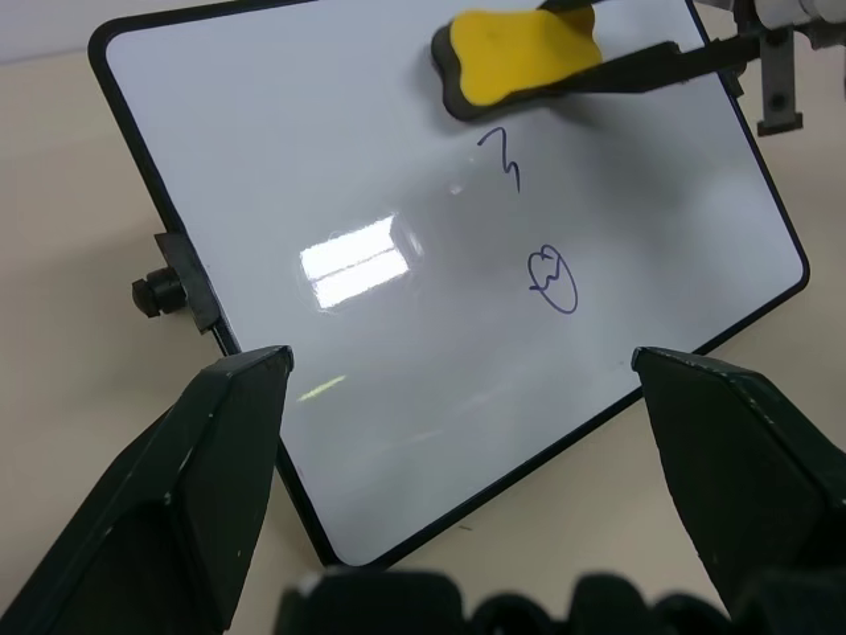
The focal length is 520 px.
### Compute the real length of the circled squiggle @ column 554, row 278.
Estimated 2.8 centimeters.

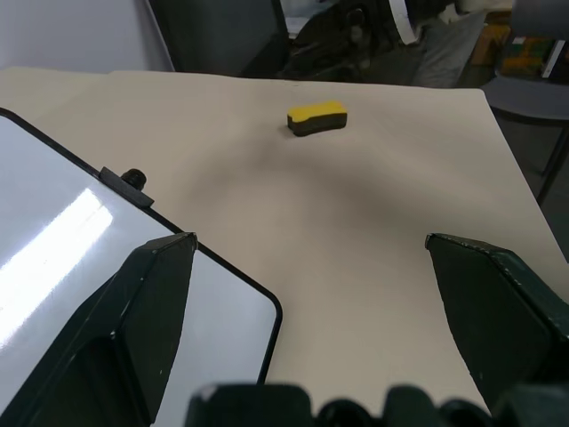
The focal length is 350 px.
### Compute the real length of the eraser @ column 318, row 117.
Estimated 7.7 centimeters.

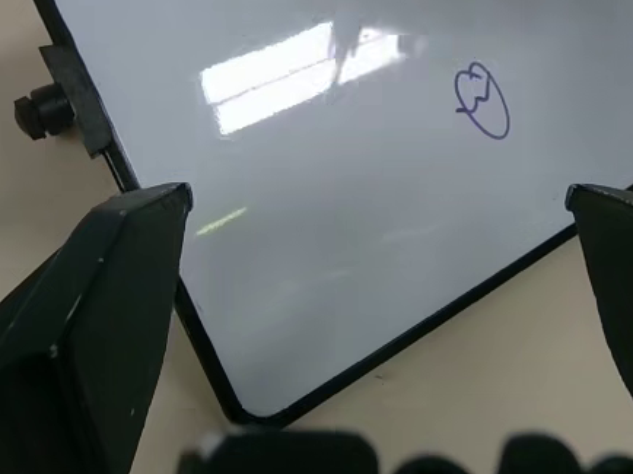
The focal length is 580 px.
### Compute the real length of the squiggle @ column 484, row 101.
Estimated 2.9 centimeters.

